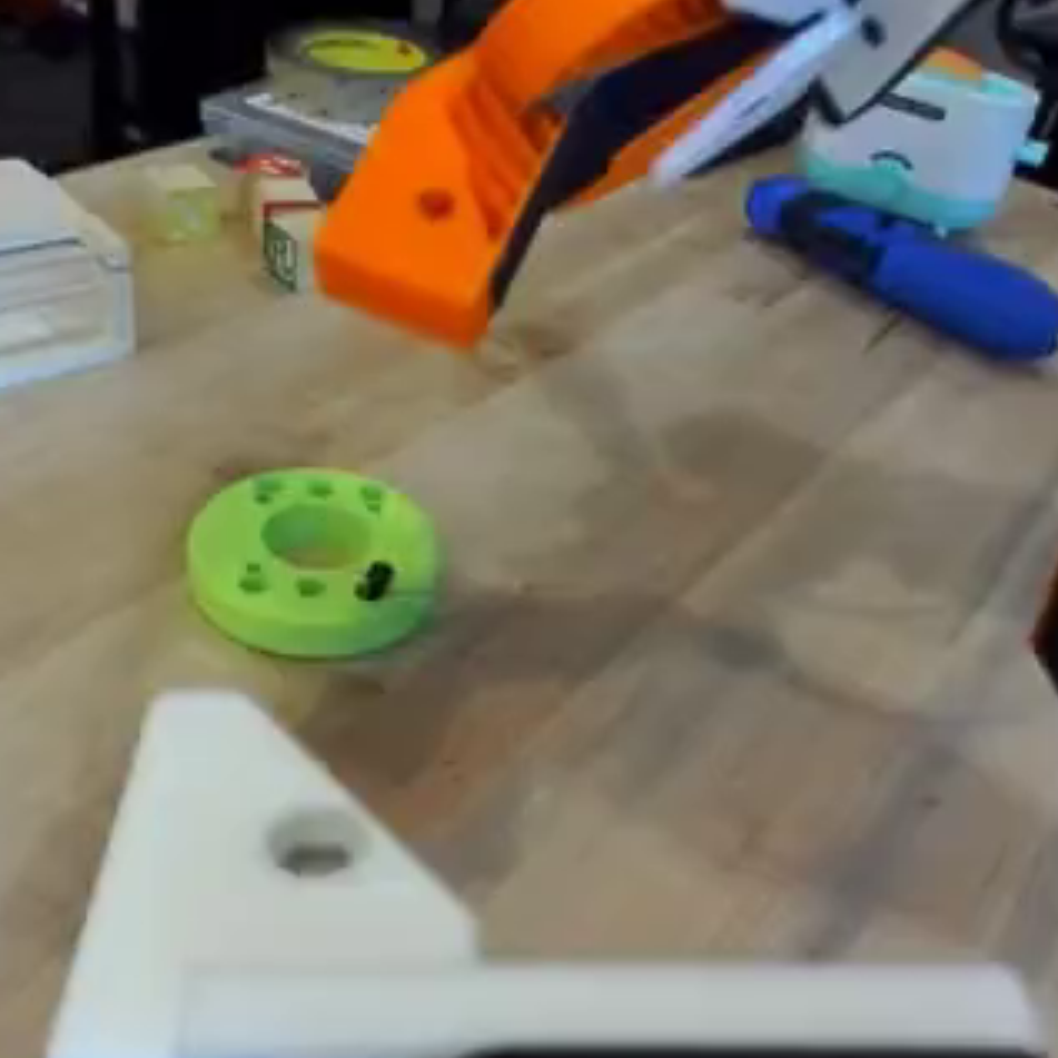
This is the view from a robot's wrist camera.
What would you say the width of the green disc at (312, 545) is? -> 8.5 cm
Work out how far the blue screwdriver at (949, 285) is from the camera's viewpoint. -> 65.0 cm
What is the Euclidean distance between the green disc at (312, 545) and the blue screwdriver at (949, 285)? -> 39.9 cm
